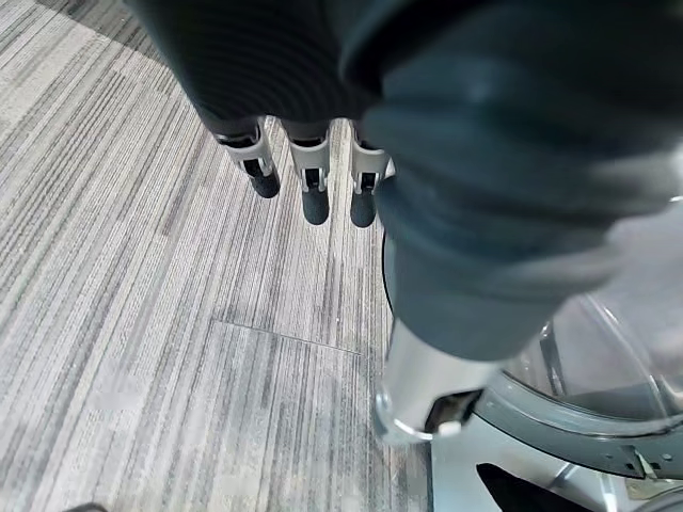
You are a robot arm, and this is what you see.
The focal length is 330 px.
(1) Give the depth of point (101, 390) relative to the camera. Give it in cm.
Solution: Somewhere near 39.2 centimetres.
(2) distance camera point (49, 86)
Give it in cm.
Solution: It's about 49.0 centimetres away.
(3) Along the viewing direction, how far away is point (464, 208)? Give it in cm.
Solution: That's 6.3 centimetres.
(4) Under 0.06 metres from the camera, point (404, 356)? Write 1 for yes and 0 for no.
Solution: 0
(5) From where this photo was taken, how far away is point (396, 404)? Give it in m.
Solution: 0.127 metres.
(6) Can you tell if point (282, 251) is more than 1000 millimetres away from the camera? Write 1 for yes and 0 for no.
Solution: 0
